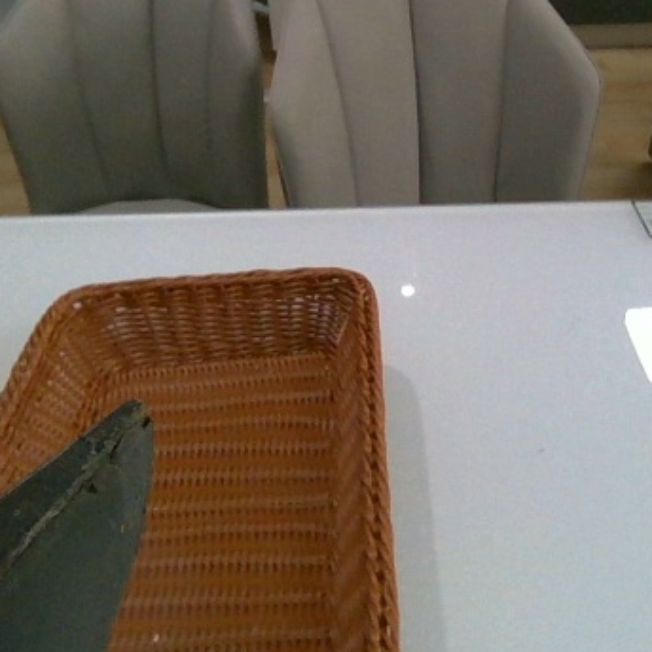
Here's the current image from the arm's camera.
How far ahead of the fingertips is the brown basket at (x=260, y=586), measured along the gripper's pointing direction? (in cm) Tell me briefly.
Something like 19.7 cm.

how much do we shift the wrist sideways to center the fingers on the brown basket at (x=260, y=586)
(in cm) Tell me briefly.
Roughly 8.9 cm left for the brown basket at (x=260, y=586).

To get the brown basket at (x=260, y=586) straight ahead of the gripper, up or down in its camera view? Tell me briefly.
Should be down.

